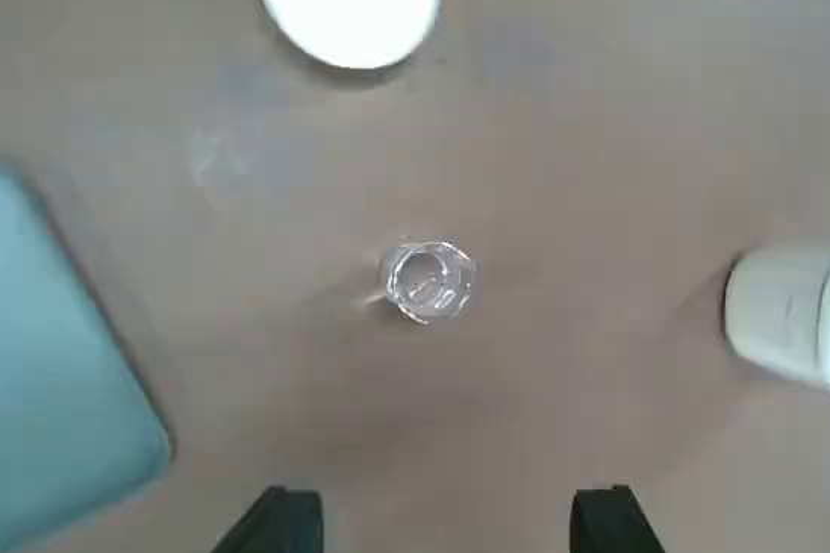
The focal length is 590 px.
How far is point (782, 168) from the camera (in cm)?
62.6
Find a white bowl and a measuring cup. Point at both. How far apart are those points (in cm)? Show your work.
White bowl: at (350, 0), depth ≈ 42.0 cm
Measuring cup: at (427, 279), depth ≈ 49.7 cm
Offset in the image plane ≈ 20.3 cm
Depth offset = 49.7 − 42.0 = 7.7 cm
Total distance = √(offset in the image plane² + depth offset²) = √(20.3² + 7.7²) = 21.7 cm
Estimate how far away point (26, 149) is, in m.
0.382
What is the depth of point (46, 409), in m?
0.400
